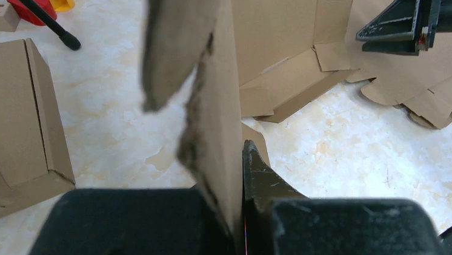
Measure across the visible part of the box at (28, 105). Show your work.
Real size ≈ 19.8 cm
Edge pixels: (28, 39), (28, 206)
Apparent size = 206 − 39 = 167 px
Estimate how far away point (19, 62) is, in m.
0.30
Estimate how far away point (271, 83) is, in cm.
43.7
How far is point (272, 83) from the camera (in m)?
0.44
